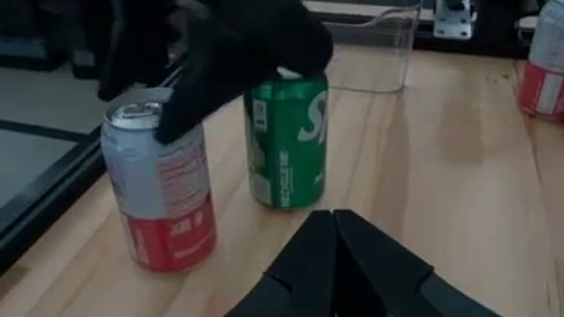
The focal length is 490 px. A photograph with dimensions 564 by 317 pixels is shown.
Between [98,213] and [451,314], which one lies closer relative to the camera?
[451,314]

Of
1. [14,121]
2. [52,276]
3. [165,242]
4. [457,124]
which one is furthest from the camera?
[14,121]

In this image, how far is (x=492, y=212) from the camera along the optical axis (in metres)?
0.403

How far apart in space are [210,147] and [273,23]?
10.80 inches

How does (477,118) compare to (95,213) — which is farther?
(477,118)

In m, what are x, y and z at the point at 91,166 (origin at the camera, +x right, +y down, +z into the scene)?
(-0.175, 0.008, 0.448)

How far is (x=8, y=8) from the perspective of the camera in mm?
2641

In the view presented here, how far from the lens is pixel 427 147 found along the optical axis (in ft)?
1.589

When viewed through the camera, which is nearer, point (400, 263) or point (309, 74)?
point (400, 263)

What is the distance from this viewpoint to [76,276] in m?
0.356

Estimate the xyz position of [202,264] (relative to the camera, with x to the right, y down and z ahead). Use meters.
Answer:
(-0.058, 0.078, 0.362)

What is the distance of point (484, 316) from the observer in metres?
0.062

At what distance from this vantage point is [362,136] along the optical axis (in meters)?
0.504

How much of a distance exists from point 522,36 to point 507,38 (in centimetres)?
2.4

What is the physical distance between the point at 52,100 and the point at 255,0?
2510 mm

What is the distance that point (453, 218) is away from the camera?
39.9cm

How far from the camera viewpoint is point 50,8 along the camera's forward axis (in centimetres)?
268.8

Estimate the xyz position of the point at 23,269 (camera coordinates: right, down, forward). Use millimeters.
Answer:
(-193, 83, 363)

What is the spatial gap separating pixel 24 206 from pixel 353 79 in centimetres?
39.2

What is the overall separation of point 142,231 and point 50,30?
9.173 feet

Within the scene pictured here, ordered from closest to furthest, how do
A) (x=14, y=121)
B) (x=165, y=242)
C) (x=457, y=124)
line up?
1. (x=165, y=242)
2. (x=457, y=124)
3. (x=14, y=121)

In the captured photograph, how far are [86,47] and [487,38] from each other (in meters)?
2.373

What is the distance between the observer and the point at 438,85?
0.594m
